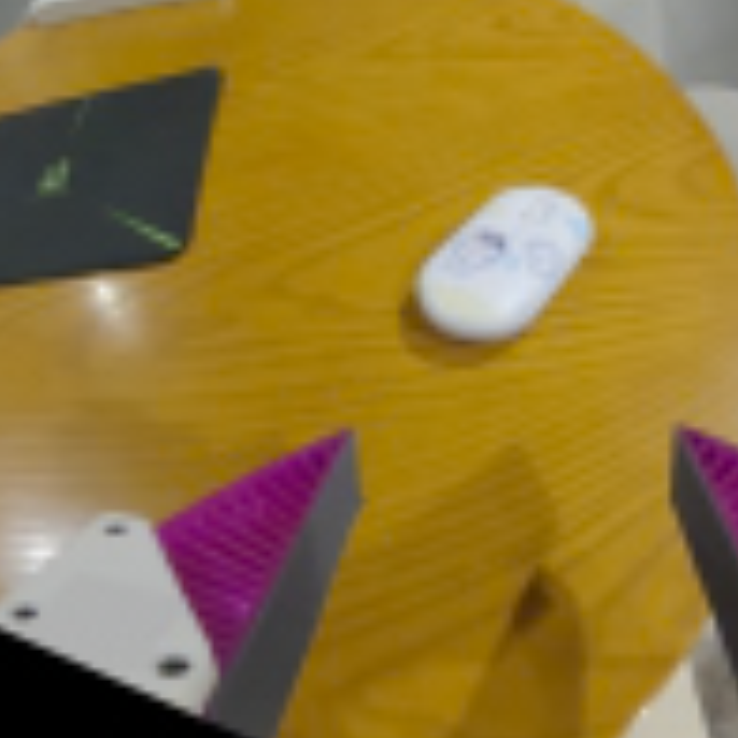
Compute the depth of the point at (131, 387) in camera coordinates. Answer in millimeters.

329 millimeters.

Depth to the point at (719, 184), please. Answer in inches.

13.3 inches.

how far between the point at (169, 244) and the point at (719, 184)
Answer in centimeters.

33.0 centimeters.

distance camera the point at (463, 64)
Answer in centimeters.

43.4 centimeters.

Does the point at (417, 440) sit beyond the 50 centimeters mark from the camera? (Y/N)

N.

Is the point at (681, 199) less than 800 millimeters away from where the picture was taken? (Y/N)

Y.

